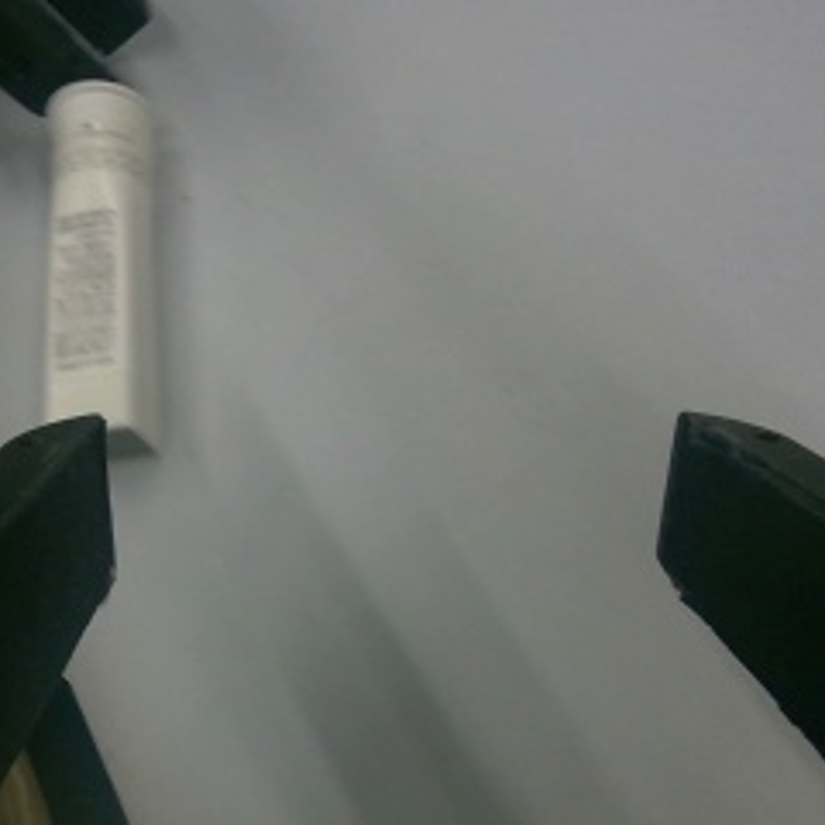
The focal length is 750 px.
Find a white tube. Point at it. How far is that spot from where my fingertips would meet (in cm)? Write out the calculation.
Where the fingertips would meet: pixel (380, 454), depth ~ 11.2 cm
White tube: pixel (101, 383), depth ~ 15.6 cm
Forward = object depth - fingertip depth = 15.6 - 11.2 = 4.4 cm
Right of the fingertips ~ -5.5 cm
Down from the fingertips ~ -1.2 cm
Distance = sqrt(forward**2 + right**2 + down**2) = sqrt(4.4**2 + (-5.5)**2 + (-1.2)**2) = 7.1 cm
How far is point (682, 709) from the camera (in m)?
0.130
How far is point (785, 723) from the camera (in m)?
0.127
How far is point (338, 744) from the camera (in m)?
0.135
